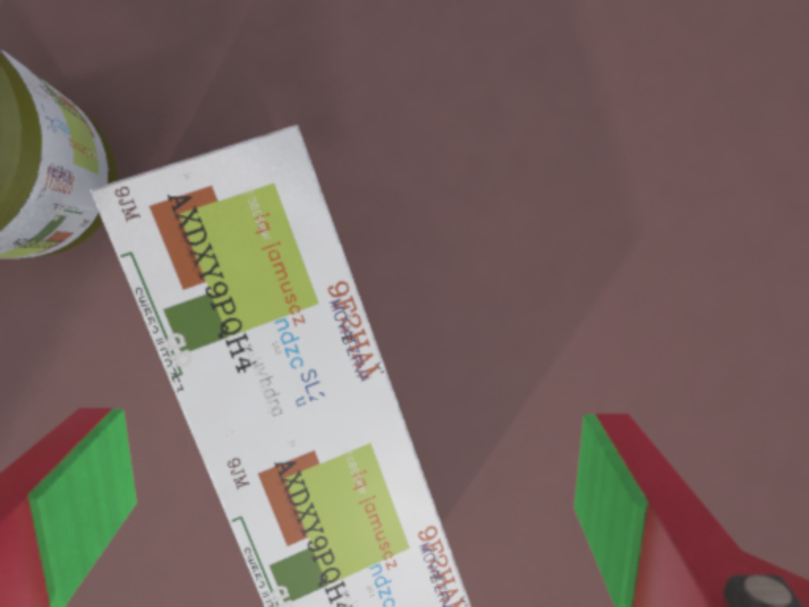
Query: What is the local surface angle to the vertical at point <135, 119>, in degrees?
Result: about 90°
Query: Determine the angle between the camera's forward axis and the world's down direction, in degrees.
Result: about 13°
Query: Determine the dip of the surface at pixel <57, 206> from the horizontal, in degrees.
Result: about 90°
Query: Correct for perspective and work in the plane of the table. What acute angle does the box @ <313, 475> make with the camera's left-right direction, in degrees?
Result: about 71°
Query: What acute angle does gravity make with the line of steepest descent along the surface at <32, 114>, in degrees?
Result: about 0°
